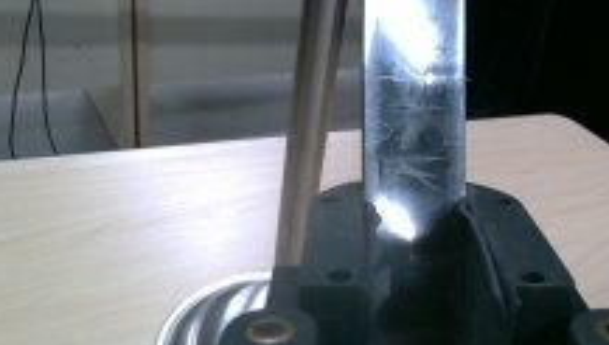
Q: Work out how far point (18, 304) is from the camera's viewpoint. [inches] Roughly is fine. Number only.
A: 15
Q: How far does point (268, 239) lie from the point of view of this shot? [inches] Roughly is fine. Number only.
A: 18
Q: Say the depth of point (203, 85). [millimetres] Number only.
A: 2066
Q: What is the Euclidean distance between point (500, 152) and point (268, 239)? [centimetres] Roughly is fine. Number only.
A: 30
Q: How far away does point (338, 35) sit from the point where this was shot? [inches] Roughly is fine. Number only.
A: 10
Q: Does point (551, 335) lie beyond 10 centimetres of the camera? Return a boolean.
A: false
